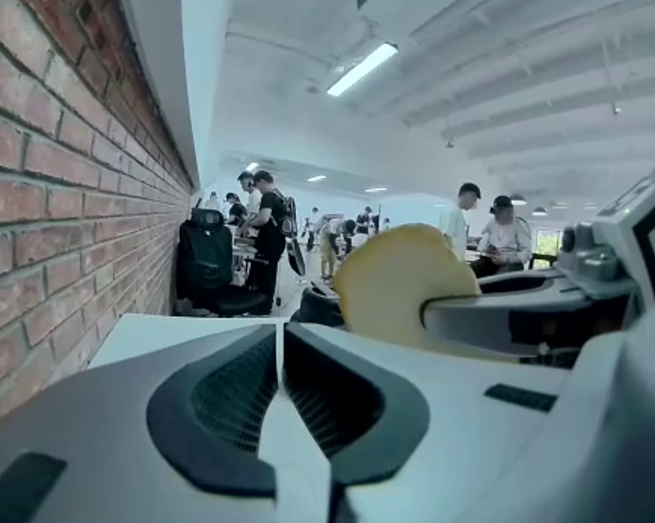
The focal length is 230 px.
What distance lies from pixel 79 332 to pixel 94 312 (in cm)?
7.6

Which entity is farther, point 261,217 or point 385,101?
point 385,101

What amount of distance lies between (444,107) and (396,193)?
6.365 ft

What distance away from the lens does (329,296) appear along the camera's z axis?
1.400 feet

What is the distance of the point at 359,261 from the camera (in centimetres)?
17.1

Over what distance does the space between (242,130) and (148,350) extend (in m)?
3.447

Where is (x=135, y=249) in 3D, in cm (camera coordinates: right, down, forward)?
(-63.7, -1.7, 59.5)

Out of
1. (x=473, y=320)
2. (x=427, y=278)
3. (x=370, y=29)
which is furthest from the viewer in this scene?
(x=370, y=29)

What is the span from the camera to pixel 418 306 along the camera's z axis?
170mm

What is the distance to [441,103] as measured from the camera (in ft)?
10.565

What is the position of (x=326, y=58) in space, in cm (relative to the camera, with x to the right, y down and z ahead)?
(9.4, -215.9, 186.4)

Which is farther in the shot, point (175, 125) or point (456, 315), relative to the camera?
point (175, 125)

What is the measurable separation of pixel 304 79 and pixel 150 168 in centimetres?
290.5

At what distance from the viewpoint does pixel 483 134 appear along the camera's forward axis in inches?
156.83

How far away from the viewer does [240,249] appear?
7.056ft

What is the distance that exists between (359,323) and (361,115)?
14.620 ft

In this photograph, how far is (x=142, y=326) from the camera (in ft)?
1.651

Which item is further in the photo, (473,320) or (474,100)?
(474,100)

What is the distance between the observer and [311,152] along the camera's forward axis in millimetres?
3509

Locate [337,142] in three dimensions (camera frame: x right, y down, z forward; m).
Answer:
(0.231, -2.059, 3.636)

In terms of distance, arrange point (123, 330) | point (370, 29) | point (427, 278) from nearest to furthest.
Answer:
point (427, 278) → point (123, 330) → point (370, 29)

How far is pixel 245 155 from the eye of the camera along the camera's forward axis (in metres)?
3.177

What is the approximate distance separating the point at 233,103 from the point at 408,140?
3455 mm
